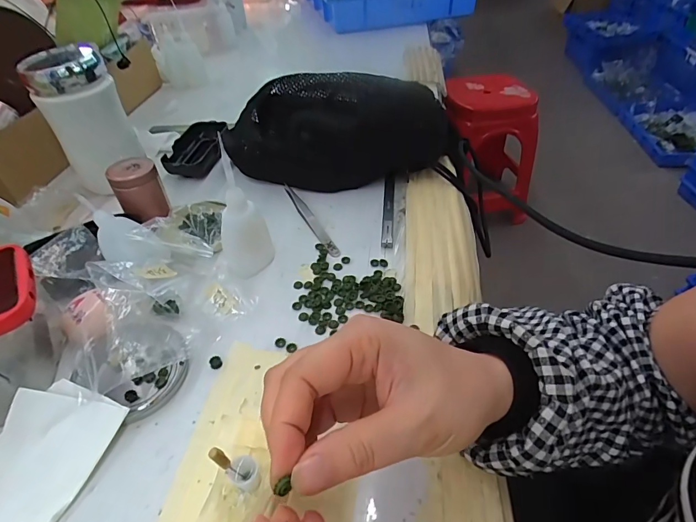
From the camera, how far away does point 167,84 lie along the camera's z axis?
0.73 meters

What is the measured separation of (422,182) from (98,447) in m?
0.38

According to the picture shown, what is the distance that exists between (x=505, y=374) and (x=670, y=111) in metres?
2.70

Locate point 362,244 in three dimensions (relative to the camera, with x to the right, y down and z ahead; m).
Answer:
(0.014, -0.016, 0.392)

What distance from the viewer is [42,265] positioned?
0.34 metres

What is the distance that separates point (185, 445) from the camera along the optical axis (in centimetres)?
26.2

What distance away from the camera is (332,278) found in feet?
1.19

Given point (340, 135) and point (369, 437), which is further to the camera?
point (340, 135)

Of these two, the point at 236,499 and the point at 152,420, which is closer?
the point at 236,499

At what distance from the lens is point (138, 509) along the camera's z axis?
23.5 centimetres

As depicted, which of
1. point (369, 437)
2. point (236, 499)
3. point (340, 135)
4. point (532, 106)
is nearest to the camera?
point (369, 437)

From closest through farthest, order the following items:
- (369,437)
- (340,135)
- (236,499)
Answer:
(369,437), (236,499), (340,135)

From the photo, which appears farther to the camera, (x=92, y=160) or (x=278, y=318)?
(x=92, y=160)

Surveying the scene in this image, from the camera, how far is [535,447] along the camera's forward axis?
0.21 meters

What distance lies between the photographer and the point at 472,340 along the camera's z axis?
10.30 inches

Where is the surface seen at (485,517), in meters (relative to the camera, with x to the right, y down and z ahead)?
(0.077, 0.144, 0.227)

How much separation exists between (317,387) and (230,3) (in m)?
1.03

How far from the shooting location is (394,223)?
0.41 m

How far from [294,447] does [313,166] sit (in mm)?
324

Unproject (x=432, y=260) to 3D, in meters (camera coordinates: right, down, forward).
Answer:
(0.076, -0.001, 0.364)

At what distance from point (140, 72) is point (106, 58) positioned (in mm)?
71

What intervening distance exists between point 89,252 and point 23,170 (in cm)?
19.1

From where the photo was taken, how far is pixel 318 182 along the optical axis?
0.45 meters
